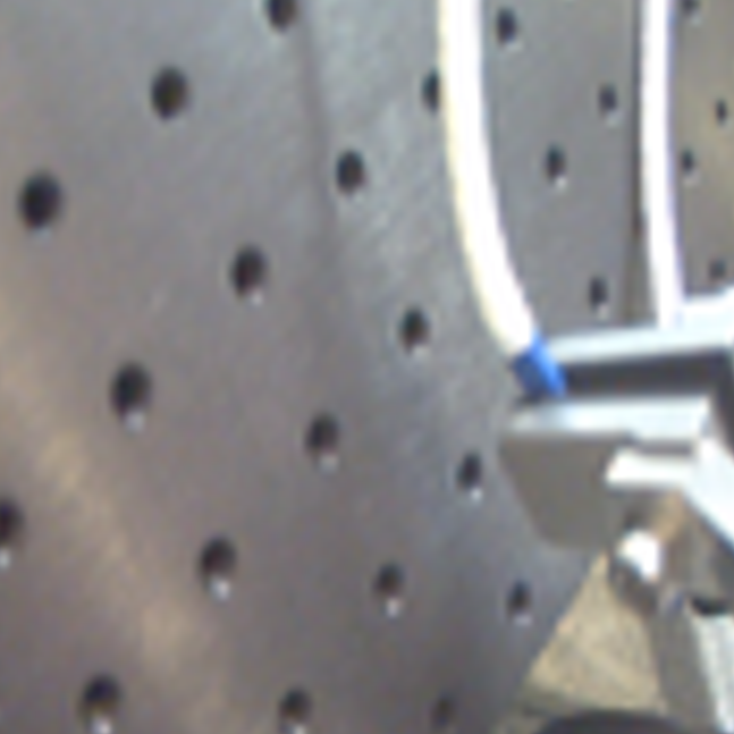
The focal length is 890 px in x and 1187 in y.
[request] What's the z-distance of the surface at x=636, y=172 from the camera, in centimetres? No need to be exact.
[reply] Somewhere near 21 centimetres.
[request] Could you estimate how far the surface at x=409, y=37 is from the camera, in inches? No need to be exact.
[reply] 6 inches from the camera.
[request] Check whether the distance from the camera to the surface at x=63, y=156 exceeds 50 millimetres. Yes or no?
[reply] Yes
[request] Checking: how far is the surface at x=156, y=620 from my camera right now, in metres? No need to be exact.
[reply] It's roughly 0.13 metres from the lens.
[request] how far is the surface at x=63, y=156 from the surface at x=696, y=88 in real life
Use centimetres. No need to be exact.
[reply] Somewhere around 17 centimetres.
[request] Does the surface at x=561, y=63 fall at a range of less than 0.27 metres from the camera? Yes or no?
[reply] Yes
